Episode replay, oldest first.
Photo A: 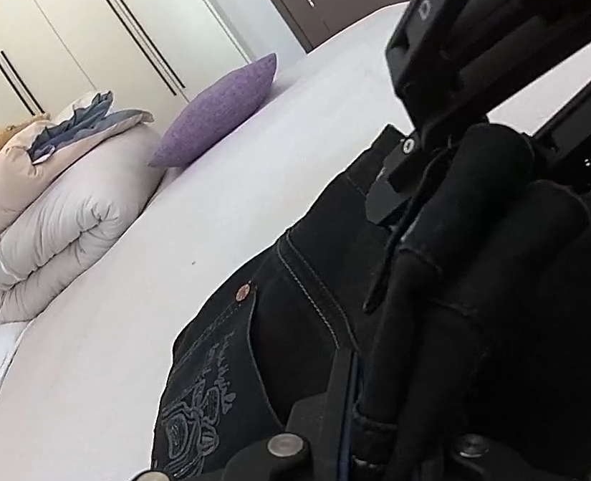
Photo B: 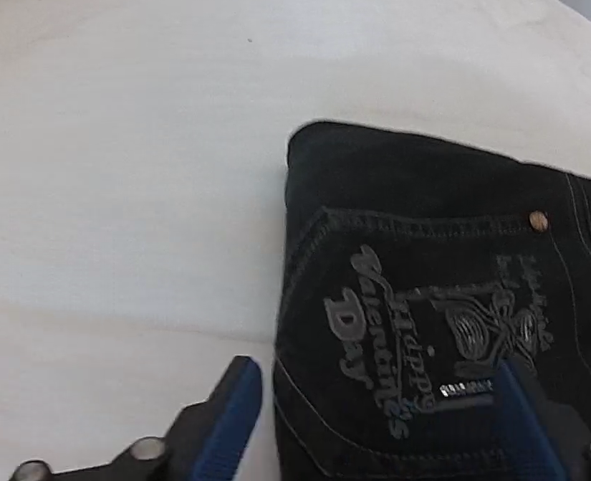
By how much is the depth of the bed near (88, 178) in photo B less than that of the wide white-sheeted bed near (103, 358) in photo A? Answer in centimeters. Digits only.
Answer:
23.5
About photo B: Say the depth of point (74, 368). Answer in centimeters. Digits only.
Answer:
17.0
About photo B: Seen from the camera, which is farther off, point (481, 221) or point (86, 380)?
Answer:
point (481, 221)
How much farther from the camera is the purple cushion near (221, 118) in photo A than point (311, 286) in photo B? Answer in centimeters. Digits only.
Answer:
89.2
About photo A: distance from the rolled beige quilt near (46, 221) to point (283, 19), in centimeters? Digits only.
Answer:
221.0
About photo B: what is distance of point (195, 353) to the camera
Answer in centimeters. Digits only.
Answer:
18.0
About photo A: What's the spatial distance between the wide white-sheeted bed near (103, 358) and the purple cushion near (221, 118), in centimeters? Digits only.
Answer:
73.4
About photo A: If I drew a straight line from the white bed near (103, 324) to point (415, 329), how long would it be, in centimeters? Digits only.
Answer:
61.5
